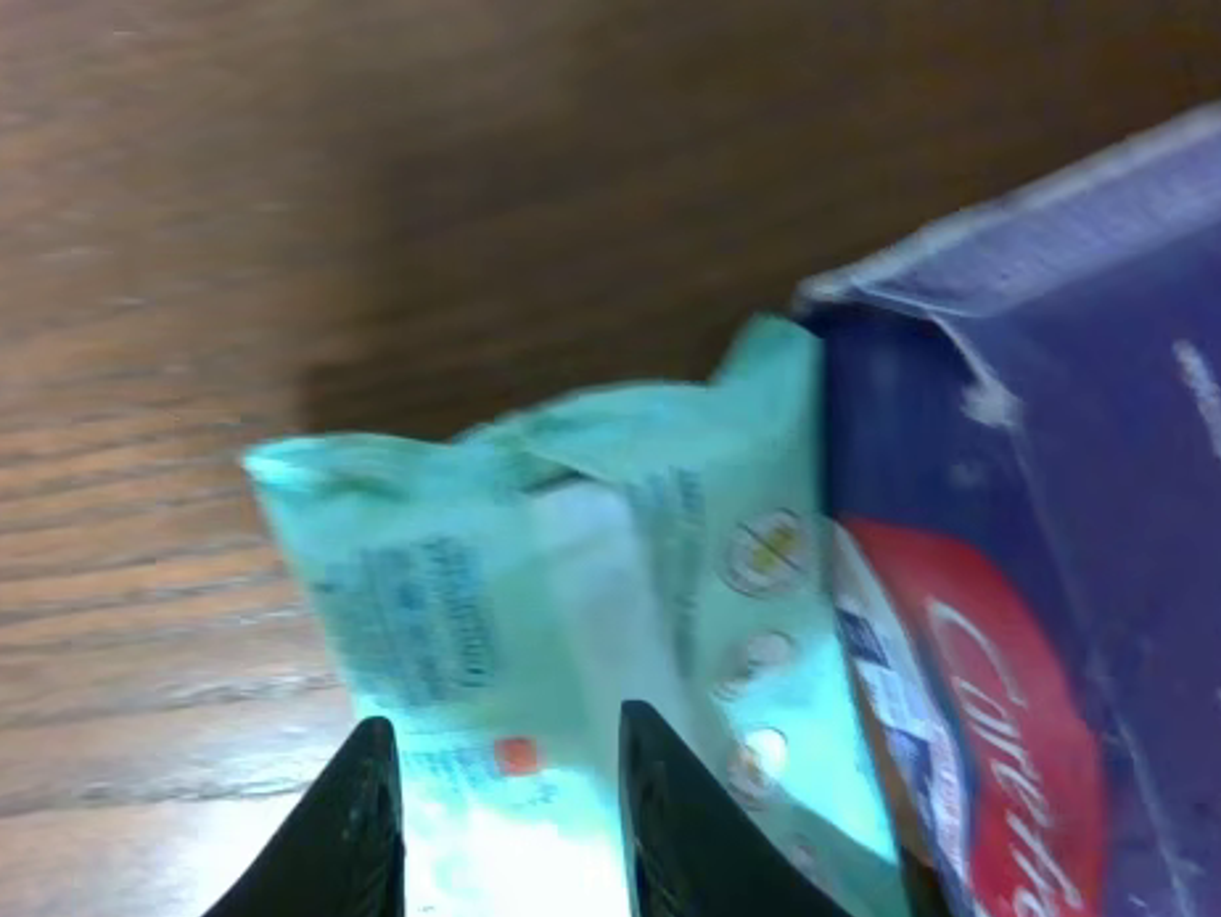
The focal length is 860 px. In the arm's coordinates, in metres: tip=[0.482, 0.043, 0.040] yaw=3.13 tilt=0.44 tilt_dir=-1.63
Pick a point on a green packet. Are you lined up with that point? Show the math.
Green packet: pixel (561, 564)
Going straight down, the gripper lands at: (482, 733)
Gap right in the image ≈ 0.010 m
Gap up in the image ≈ 0.023 m
Image right, in the arm's axes = (cos(yaw), sin(yaw)) = (cos(3.13), sin(3.13)) = (-1.000, 0.012)
Image up, in the arm's axes = (-sin(yaw), cos(yaw)) = (-0.012, -1.000)
Move = gap right · image right + gap up · image up = 0.010 · (-1.000, 0.012) + 0.023 · (-0.012, -1.000) = (-0.010, -0.023) m
Target = tip + move = (0.482, 0.043) + (-0.010, -0.023) = (0.472, 0.020) m
Distance to move = √((-0.010)² + (-0.023)²) = 0.025 m
Lined up (within 0.02 m)? 0.025 ≥ 0.02, so no
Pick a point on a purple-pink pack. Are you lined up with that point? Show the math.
Purple-pink pack: pixel (1084, 342)
Going straight down, the gripper lands at: (482, 733)
Gap right in the image ≈ 0.061 m
Gap up in the image ≈ 0.050 m
Image right, in the arm's axes = (cos(yaw), sin(yaw)) = (cos(3.13), sin(3.13)) = (-1.000, 0.012)
Image up, in the arm's axes = (-sin(yaw), cos(yaw)) = (-0.012, -1.000)
Move = gap right · image right + gap up · image up = 0.061 · (-1.000, 0.012) + 0.050 · (-0.012, -1.000) = (-0.062, -0.049) m
Target = tip + move = (0.482, 0.043) + (-0.062, -0.049) = (0.420, -0.006) m
Distance to move = √((-0.062)² + (-0.049)²) = 0.079 m
Lined up (within 0.02 m)? 0.079 ≥ 0.02, so no
